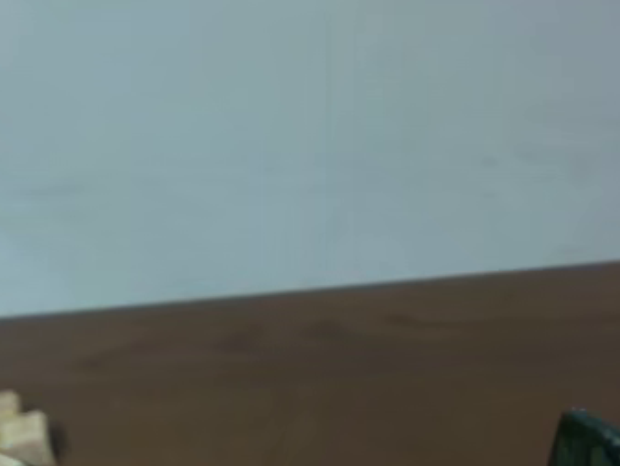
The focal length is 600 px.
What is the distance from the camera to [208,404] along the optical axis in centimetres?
48.5

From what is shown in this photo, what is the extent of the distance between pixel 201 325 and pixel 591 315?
37.9 centimetres

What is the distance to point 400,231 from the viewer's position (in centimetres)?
63.6

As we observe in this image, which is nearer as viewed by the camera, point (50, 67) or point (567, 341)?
point (50, 67)

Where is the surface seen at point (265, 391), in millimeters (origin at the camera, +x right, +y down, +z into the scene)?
(-38, 134, 500)

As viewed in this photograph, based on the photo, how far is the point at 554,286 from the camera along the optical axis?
0.657 meters

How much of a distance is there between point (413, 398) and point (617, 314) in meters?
0.243

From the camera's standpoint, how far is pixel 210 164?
577 mm

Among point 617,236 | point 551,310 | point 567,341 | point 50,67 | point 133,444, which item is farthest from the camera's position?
point 617,236

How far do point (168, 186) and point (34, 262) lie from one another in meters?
0.165

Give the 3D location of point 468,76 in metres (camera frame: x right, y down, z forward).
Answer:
(0.145, -0.146, 0.580)

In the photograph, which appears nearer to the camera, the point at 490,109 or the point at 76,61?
the point at 76,61

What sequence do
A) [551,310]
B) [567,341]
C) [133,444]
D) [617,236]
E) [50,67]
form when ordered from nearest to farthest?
1. [133,444]
2. [50,67]
3. [567,341]
4. [551,310]
5. [617,236]

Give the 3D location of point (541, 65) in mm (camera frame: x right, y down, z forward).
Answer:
(214, -156, 587)

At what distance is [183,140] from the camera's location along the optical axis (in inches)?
22.17

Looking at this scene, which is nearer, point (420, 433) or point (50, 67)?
point (420, 433)

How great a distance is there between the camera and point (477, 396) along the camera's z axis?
49.3 centimetres

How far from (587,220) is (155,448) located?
49.7 centimetres

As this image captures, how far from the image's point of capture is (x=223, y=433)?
0.453 metres

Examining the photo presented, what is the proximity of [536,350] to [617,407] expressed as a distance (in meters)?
0.083

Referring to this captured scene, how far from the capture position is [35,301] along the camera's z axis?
0.610 meters

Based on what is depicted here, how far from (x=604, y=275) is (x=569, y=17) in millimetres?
274

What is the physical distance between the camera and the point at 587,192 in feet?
2.129
